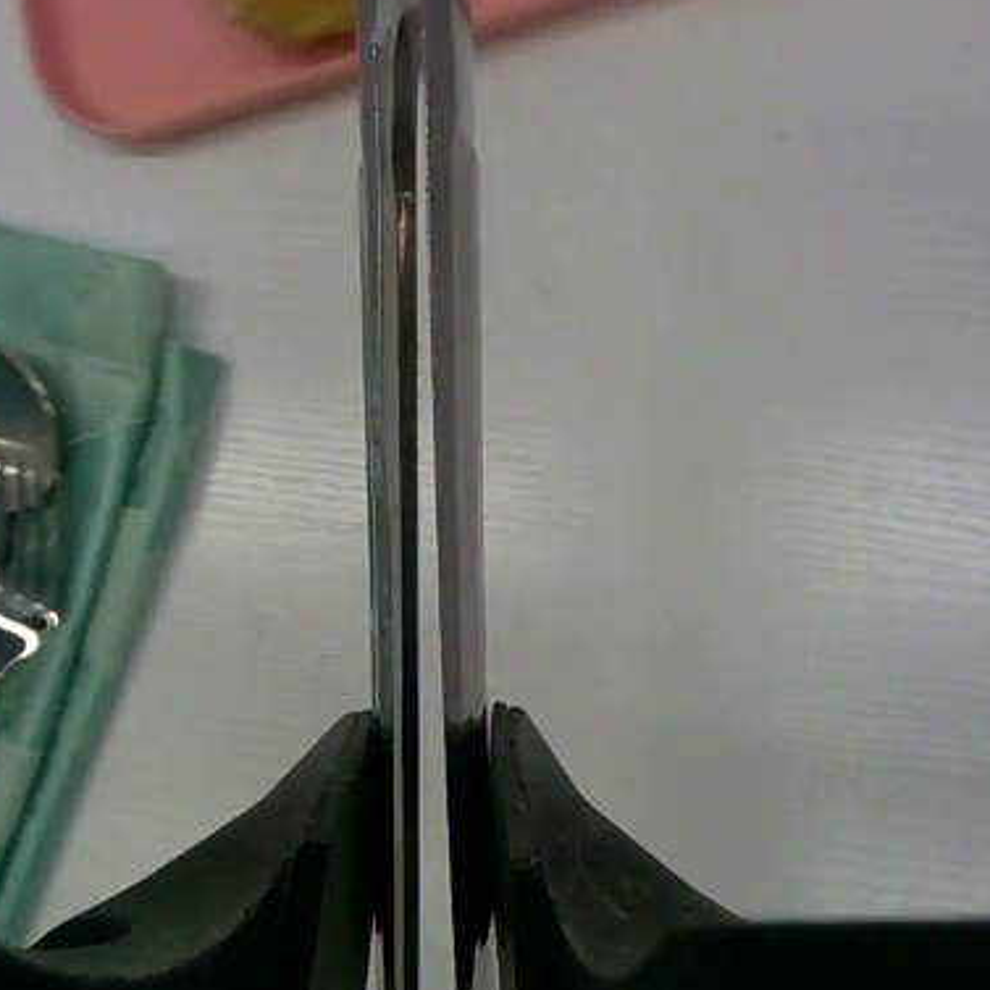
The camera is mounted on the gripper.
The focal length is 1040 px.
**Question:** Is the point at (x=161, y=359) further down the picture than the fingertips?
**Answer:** no

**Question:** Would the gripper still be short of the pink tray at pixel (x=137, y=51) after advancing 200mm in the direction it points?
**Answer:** yes

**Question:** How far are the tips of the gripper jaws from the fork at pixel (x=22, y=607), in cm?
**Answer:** 20.2

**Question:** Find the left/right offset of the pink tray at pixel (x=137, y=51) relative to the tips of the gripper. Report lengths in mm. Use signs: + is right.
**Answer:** -93

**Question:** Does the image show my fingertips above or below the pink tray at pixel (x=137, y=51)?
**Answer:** below

